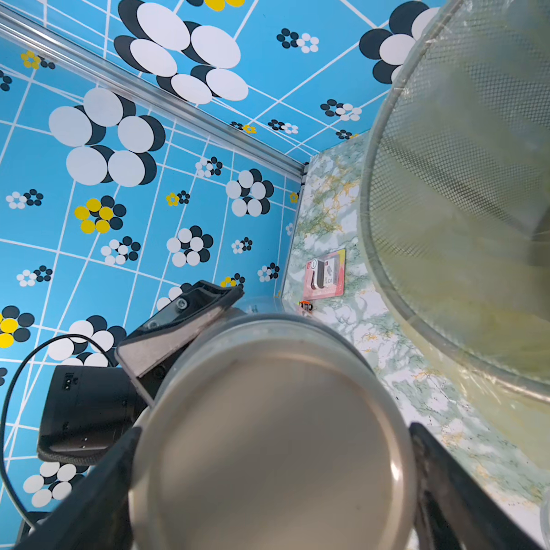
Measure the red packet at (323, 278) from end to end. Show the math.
Real span ≈ 8.8 cm
Edges: (323, 297), (324, 255)
Span in pixels = sqrt((324 - 323)^2 + (297 - 255)^2) = 42 px
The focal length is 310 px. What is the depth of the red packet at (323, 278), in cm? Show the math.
Depth = focal length * real span / span in pixels = 310 * 8.8 / 42 = 65.0 cm
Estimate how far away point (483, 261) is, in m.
0.278
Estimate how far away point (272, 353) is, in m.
0.079
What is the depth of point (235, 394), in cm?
7.9
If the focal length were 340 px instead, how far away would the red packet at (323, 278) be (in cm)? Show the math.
Depth = focal length * real span / span in pixels = 340 * 8.8 / 42 = 71.2 cm
